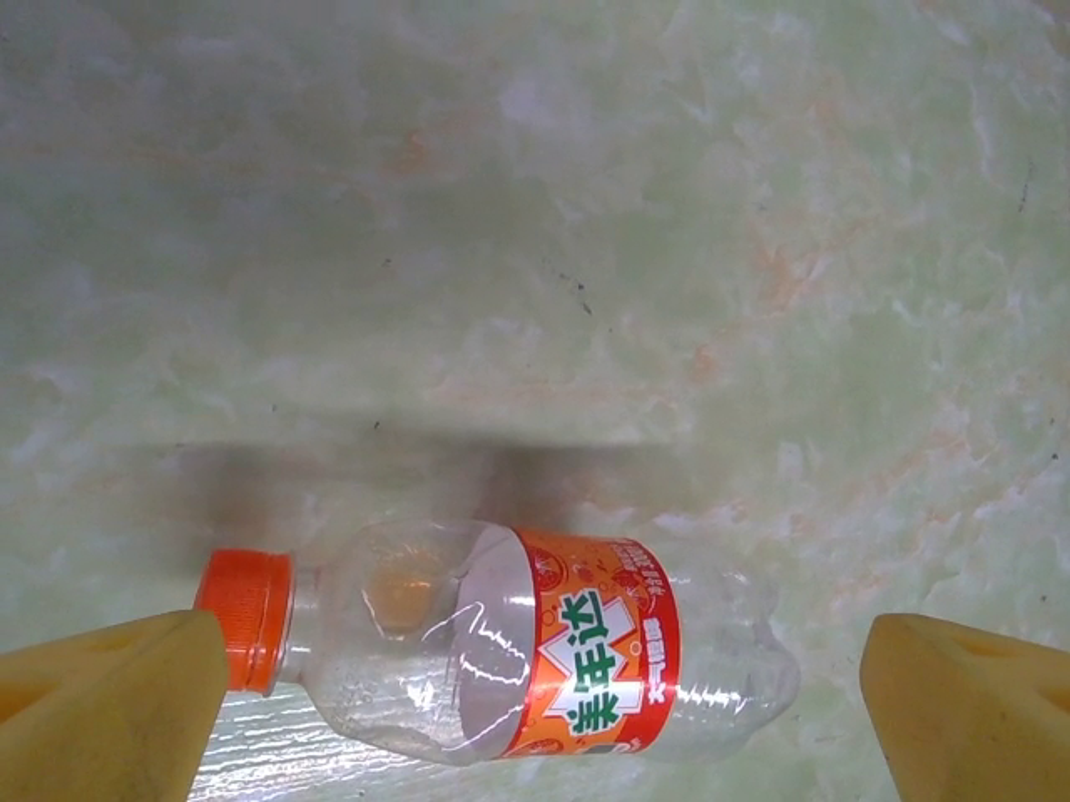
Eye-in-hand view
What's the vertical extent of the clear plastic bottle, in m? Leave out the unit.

0.059

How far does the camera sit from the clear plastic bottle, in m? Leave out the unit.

0.146

